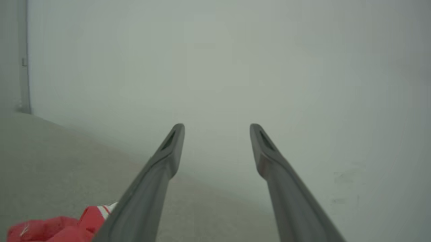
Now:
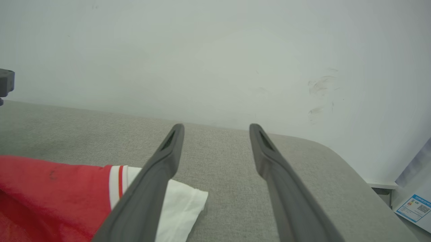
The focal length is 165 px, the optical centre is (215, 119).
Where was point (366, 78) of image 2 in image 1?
[393, 177]
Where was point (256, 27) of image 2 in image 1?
[285, 110]
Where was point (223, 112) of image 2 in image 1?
[240, 178]
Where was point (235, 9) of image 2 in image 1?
[269, 93]
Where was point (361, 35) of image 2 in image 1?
[389, 136]
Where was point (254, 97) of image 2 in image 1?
hidden
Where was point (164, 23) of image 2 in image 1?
[204, 91]
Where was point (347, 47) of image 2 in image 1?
[374, 144]
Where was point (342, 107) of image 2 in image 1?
[365, 202]
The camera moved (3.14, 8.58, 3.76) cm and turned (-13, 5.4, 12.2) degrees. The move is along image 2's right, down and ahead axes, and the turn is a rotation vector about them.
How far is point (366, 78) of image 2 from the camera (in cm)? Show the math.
Match in image 1: (393, 177)
Lens distortion: too large to triangulate
Estimated depth ≈ 53.1 cm
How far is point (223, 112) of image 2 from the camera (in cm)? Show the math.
Match in image 1: (240, 178)
Lens distortion: small
Without the rotation = (240, 178) rotated by (13, -5.4, -12.2) degrees = (231, 134)
Shift in y = 134 - 112 = 22 px
Pixels from centre = 134 - 119 = 15 px
Depth = (focal length × move down - pixels from centre × move ahead) / shift = (165 × 8.58 - 15 × 3.76) / 22 = (1415.7 - 56.4) / 22 = 1359.3 / 22 = 61.8 cm
